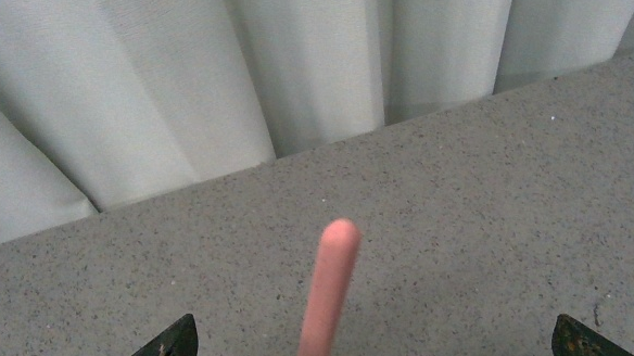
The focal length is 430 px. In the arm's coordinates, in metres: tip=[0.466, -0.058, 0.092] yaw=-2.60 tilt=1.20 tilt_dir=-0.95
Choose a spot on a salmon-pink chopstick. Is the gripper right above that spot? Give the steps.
Salmon-pink chopstick: pixel (339, 242)
Spot straight below the gripper: (365, 325)
Error right in the image ≈ -0.002 m
Error up in the image ≈ 0.006 m
Image right, in the arm's axes = (cos(yaw), sin(yaw)) = (cos(-2.60), sin(-2.60)) = (-0.857, -0.516)
Image up, in the arm's axes = (-sin(yaw), cos(yaw)) = (0.516, -0.857)
Move = error right * image right + error up * image up = -0.002 * (-0.857, -0.516) + 0.006 * (0.516, -0.857) = (0.005, -0.004) m
Goal = tip + move = (0.466, -0.058) + (0.005, -0.004) = (0.471, -0.062) m
Distance to move = sqrt(0.005^2 + (-0.004)^2) = 0.006 m
Lined up (within 0.02 m)? 0.006 < 0.02, so yes
